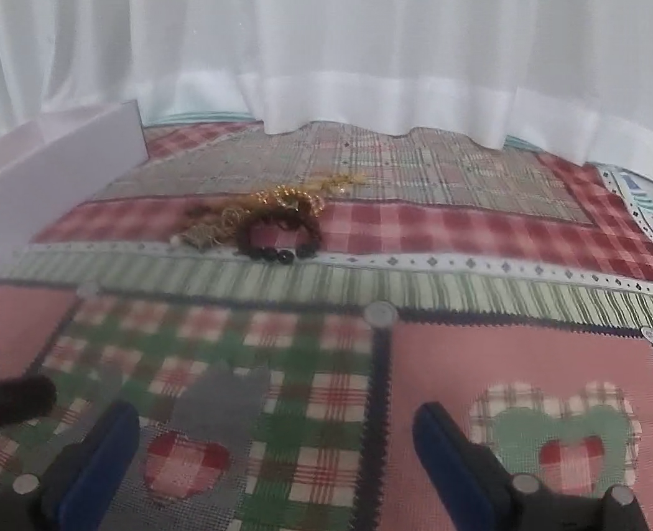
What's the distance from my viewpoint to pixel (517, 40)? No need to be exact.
42 cm

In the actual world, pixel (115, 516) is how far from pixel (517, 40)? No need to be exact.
65 cm

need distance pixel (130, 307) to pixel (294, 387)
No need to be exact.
15 cm

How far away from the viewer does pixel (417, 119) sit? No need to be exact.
57 cm

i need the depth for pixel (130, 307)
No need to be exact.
27 cm

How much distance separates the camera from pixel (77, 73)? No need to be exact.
61 cm

